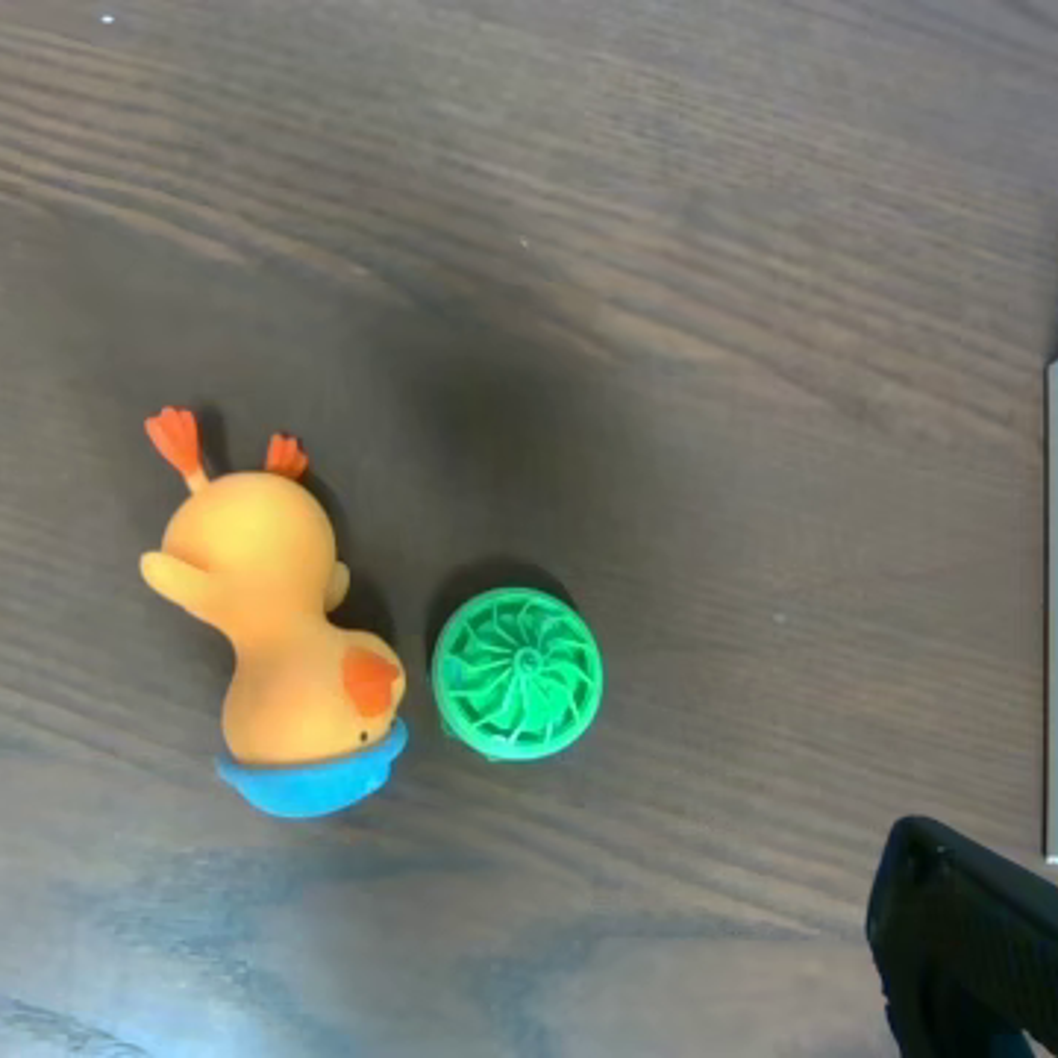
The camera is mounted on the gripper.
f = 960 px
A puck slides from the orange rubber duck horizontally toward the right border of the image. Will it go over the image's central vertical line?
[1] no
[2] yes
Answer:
2
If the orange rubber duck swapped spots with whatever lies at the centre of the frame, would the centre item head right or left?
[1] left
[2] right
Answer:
1
